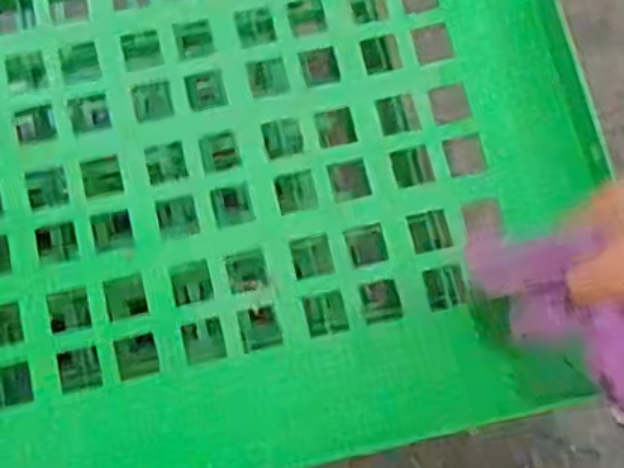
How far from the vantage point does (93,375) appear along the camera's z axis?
509mm

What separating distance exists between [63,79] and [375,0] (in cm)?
21.2

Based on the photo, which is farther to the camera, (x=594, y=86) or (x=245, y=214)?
(x=594, y=86)

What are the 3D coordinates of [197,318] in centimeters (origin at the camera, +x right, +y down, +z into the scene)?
(-7.0, 5.0, 52.0)

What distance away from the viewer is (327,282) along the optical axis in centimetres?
53.5

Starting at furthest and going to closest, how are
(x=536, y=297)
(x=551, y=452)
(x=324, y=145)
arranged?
(x=551, y=452), (x=324, y=145), (x=536, y=297)

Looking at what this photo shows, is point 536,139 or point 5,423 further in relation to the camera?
point 536,139

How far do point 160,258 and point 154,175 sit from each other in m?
0.052

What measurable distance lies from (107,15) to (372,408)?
293mm

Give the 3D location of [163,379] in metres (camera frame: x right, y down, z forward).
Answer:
(-0.090, 0.086, 0.511)

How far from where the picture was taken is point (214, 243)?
52.5cm

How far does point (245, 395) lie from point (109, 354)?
0.085m

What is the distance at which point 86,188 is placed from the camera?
1.697ft

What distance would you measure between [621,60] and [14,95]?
1026 millimetres

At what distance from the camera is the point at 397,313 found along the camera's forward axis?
1.779ft

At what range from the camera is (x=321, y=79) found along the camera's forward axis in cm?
54.9

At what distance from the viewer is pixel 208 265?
0.523 meters

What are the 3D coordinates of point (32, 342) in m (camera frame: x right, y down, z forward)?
(-0.169, 0.066, 0.503)

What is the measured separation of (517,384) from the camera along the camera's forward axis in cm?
54.8

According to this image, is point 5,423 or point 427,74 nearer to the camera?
point 5,423

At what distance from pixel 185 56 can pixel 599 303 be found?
27.6 cm

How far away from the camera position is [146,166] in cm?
52.5

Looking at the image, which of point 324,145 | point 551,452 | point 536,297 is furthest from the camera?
point 551,452
